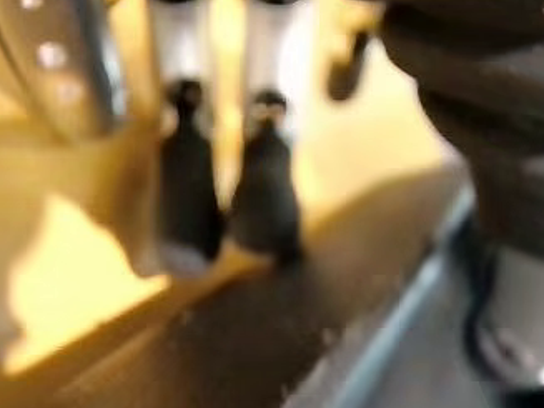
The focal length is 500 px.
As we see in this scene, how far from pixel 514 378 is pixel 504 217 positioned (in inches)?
1.51

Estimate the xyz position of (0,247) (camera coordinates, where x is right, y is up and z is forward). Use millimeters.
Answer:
(-52, -8, 90)

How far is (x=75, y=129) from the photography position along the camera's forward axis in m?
0.08

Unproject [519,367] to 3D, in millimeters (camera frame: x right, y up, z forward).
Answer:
(46, -31, 102)

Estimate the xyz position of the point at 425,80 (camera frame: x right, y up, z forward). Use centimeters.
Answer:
(1.8, 1.5, 6.3)

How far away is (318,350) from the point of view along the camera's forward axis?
8.6 cm

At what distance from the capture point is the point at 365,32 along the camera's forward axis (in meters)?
0.10

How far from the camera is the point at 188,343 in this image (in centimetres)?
9.0

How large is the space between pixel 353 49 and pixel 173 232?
0.05 metres

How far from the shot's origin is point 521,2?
0.168 ft

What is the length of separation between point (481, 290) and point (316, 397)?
57 millimetres

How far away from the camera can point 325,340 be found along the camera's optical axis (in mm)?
90

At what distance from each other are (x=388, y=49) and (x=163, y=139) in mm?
66

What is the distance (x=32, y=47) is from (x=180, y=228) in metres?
0.05

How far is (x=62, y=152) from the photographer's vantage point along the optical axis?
10.2 centimetres

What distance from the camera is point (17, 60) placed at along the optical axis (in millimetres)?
69

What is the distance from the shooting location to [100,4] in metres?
0.07
